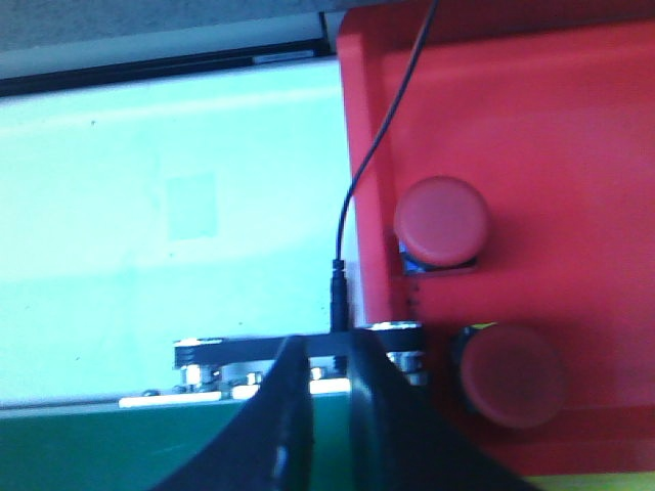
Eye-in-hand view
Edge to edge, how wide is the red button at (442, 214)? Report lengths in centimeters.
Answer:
Approx. 3.8 cm
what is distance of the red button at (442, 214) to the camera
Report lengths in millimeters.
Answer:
Approx. 205 mm
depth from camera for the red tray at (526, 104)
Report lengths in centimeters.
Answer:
Approx. 29.0 cm
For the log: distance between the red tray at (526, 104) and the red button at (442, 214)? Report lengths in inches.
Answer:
Approx. 5.0 in
